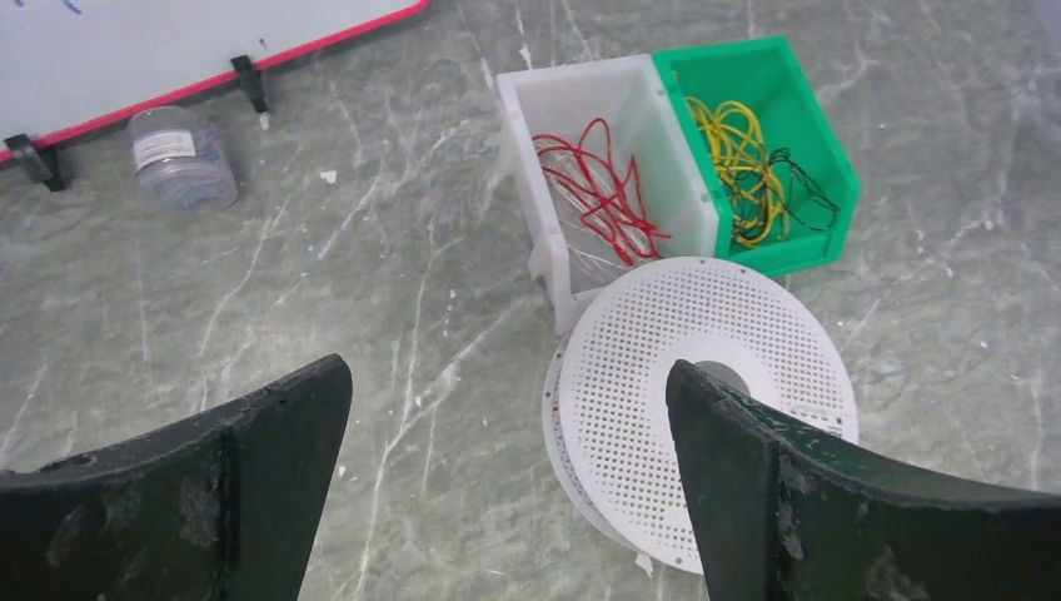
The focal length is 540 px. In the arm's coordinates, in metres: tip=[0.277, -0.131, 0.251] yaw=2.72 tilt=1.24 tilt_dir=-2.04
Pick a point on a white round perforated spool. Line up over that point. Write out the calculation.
White round perforated spool: pixel (695, 309)
Where the gripper would land: (464, 447)
Gap right in the picture ≈ 0.144 m
Gap up in the picture ≈ 0.085 m
Picture right, in the arm's axes = (cos(yaw), sin(yaw)) = (cos(2.72), sin(2.72)) = (-0.912, 0.409)
Picture up, in the arm's axes = (-sin(yaw), cos(yaw)) = (-0.409, -0.912)
Move = gap right × picture right + gap up × picture up = 0.144 × (-0.912, 0.409) + 0.085 × (-0.409, -0.912) = (-0.166, -0.019) m
Target = tip + move = (0.277, -0.131) + (-0.166, -0.019) = (0.111, -0.150) m
Distance to move = √((-0.166)² + (-0.019)²) = 0.167 m
Lined up already (within 0.02 m)? 0.167 ≥ 0.02, so no
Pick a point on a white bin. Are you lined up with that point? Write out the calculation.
White bin: pixel (558, 97)
Where the gripper would land: (464, 447)
Gap right in the picture ≈ 0.054 m
Gap up in the picture ≈ 0.254 m
Picture right, in the arm's axes = (cos(yaw), sin(yaw)) = (cos(2.72), sin(2.72)) = (-0.912, 0.409)
Picture up, in the arm's axes = (-sin(yaw), cos(yaw)) = (-0.409, -0.912)
Move = gap right × picture right + gap up × picture up = 0.054 × (-0.912, 0.409) + 0.254 × (-0.409, -0.912) = (-0.153, -0.210) m
Target = tip + move = (0.277, -0.131) + (-0.153, -0.210) = (0.124, -0.341) m
Distance to move = √((-0.153)² + (-0.210)²) = 0.260 m
Lined up (within 0.02 m)? 0.260 ≥ 0.02, so no
